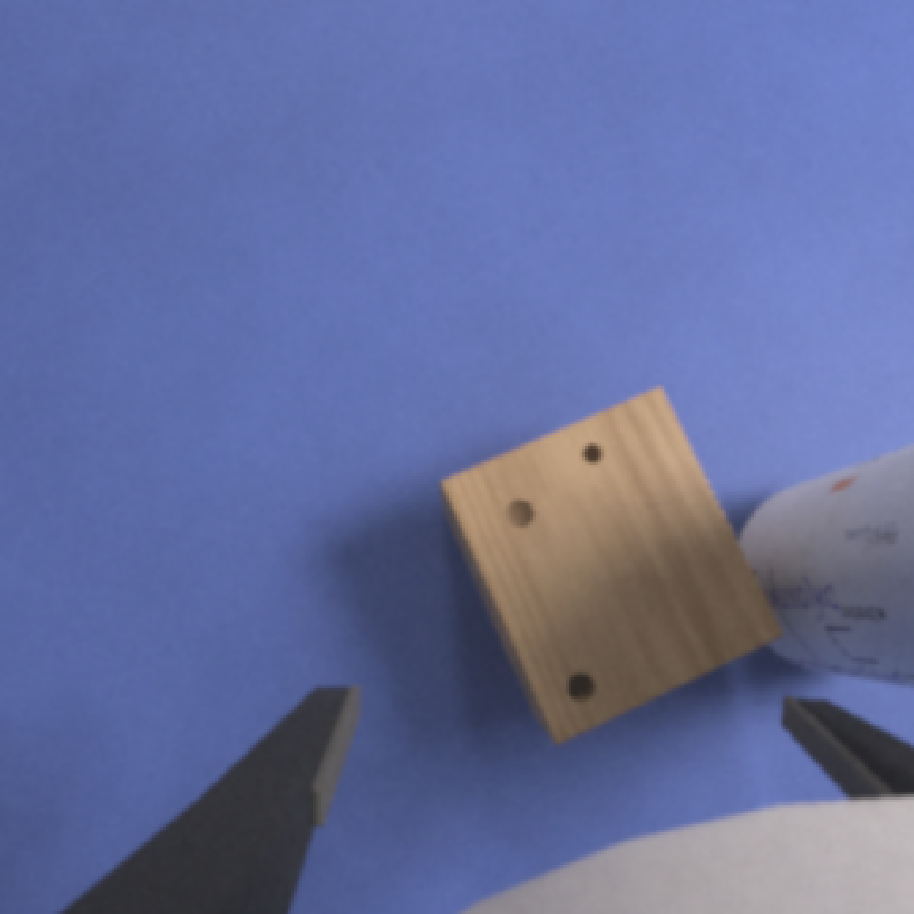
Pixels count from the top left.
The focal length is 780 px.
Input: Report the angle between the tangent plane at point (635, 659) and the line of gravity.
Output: 90 deg
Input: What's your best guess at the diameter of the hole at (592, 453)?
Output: 0.5 centimeters
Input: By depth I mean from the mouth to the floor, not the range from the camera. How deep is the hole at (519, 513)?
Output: 0.3 centimeters
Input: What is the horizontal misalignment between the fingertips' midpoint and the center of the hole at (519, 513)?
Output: 3.8 centimeters
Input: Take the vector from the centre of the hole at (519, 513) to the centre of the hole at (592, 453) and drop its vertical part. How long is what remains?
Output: 2.2 centimeters
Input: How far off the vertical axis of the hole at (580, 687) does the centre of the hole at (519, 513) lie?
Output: 4.0 centimeters
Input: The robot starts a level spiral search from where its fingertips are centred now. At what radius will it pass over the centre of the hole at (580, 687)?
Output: 0.7 centimeters
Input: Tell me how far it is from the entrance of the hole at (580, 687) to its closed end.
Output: 1.0 centimeters
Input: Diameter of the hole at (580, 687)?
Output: 0.6 centimeters
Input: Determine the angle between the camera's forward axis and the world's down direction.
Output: 11 deg
